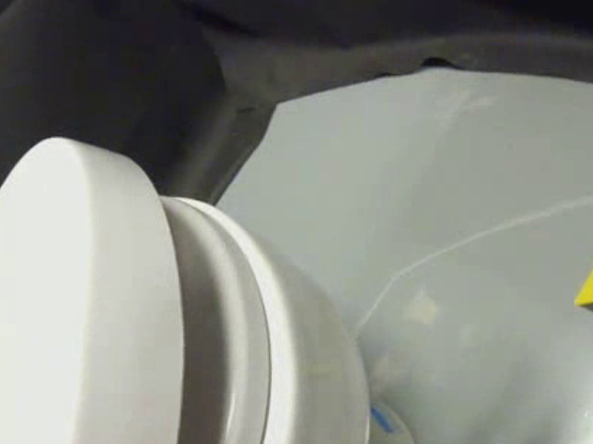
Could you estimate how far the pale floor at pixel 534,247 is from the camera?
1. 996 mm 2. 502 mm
2
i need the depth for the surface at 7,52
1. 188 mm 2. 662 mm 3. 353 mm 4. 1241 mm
2
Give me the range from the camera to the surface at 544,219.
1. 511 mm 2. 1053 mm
1
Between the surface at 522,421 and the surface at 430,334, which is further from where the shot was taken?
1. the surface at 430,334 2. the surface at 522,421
1
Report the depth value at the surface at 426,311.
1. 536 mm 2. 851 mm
1
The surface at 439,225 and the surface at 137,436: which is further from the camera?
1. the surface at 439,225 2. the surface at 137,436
1
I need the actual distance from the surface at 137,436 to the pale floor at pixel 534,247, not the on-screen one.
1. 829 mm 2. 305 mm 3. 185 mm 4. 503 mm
4
